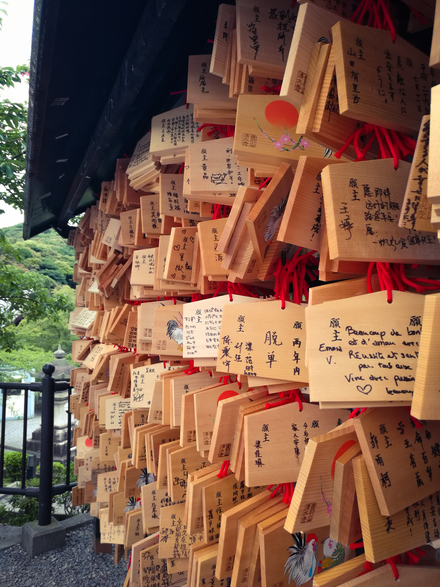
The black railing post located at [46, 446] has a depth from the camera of 3.8m.
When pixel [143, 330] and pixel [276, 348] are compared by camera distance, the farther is pixel [143, 330].
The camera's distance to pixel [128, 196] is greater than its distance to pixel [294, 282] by 1.2m.
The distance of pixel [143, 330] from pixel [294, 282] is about 1.0m.
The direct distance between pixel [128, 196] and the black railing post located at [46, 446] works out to 2.1m.
